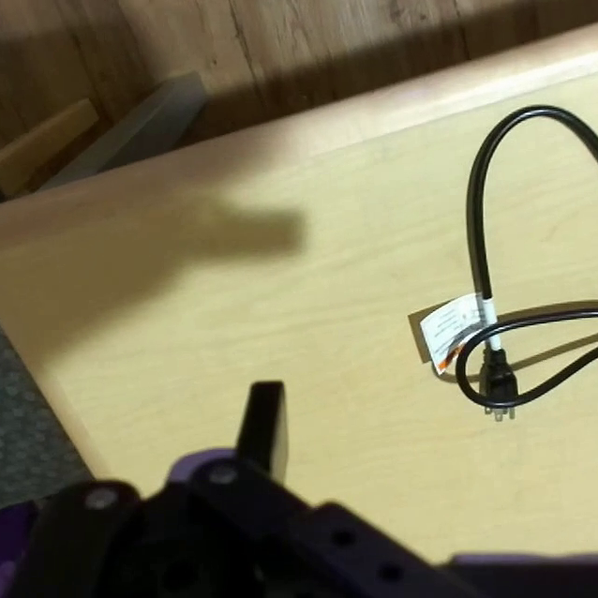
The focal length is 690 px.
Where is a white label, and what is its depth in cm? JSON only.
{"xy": [450, 324], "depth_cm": 52.5}
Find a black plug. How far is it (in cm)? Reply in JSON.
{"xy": [500, 385], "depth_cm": 53.2}
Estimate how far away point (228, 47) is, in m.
1.168
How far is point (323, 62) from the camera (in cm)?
116.9
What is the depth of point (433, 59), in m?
1.154
